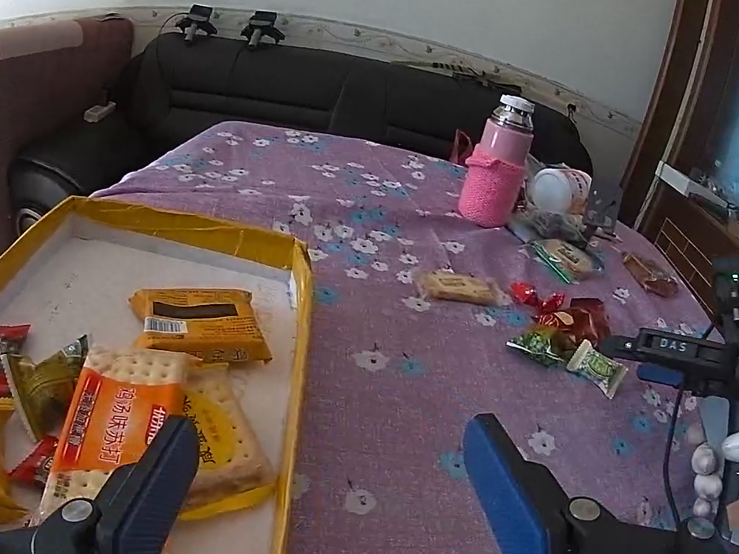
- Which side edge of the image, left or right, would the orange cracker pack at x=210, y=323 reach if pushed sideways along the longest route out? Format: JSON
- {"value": "right"}
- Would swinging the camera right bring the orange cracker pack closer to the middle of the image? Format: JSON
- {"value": "no"}
